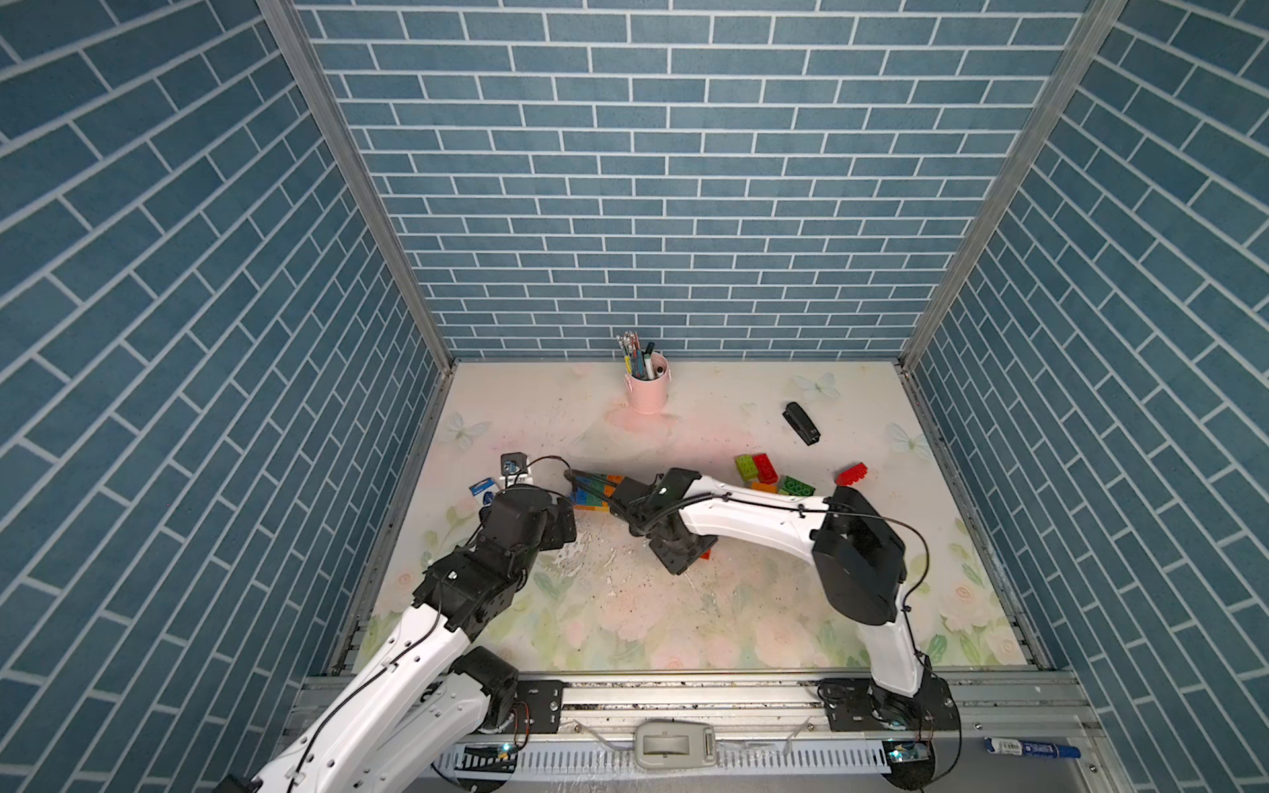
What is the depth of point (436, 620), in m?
0.491
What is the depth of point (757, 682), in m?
0.786
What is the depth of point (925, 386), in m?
1.219
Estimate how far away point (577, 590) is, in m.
0.872
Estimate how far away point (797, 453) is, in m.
1.080
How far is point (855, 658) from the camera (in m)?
0.803
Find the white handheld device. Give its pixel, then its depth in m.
(659, 745), 0.700 m
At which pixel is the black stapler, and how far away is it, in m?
(809, 434), 1.067 m
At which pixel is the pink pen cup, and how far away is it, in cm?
(648, 396), 108.9 cm
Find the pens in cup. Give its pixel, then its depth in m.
(644, 369), 1.069 m
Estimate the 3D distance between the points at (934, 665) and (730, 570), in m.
0.357
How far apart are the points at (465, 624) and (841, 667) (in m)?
0.620
